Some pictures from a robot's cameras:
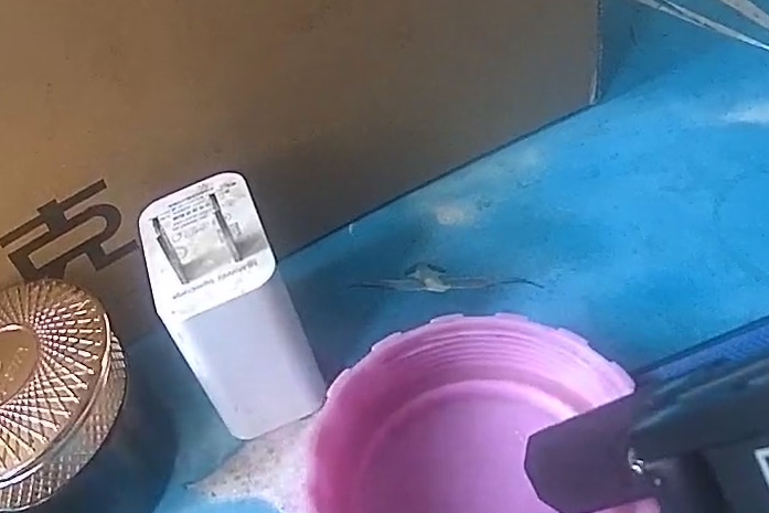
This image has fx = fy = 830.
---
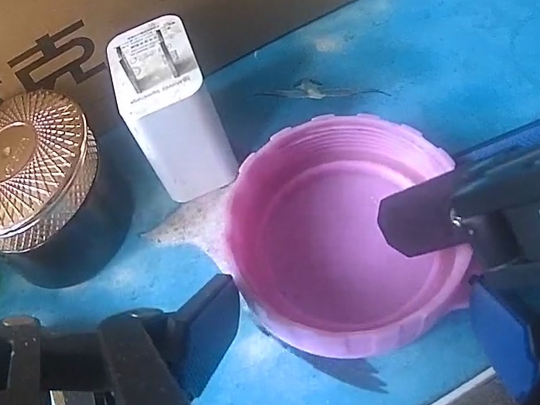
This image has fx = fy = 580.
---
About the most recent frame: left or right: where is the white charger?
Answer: Left
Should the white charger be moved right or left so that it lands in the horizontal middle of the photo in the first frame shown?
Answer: Right
